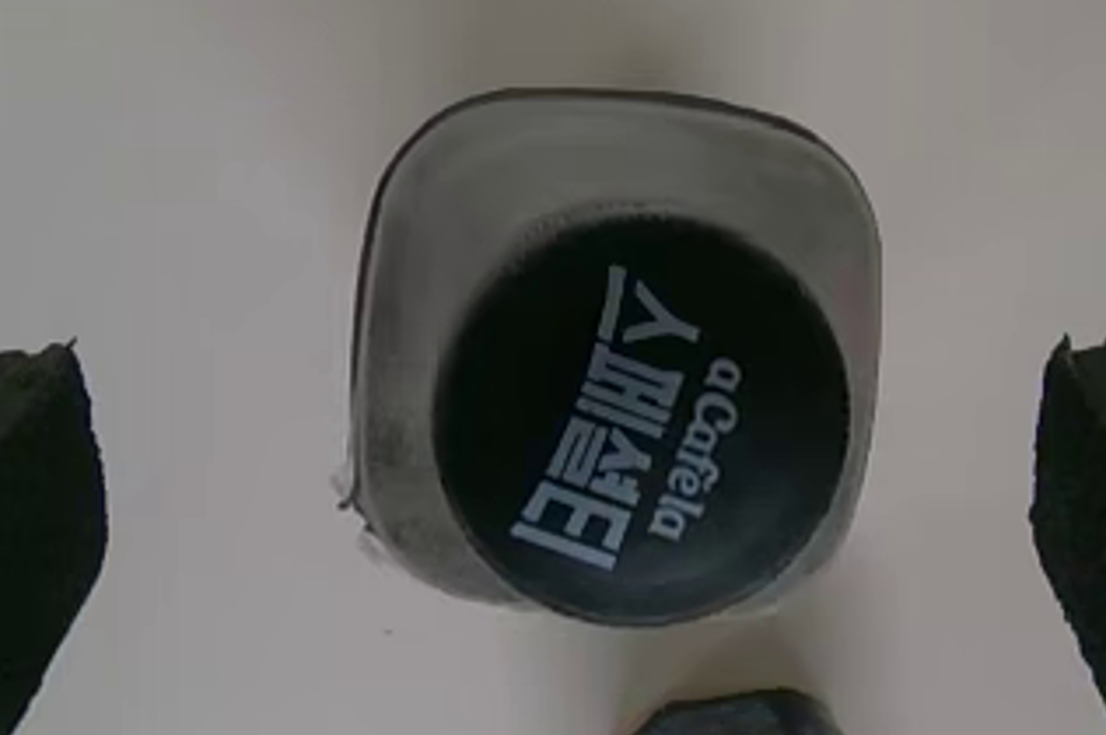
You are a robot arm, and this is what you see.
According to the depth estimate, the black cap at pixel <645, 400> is 12.6 cm from the camera.
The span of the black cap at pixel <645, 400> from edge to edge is 3.8 cm.
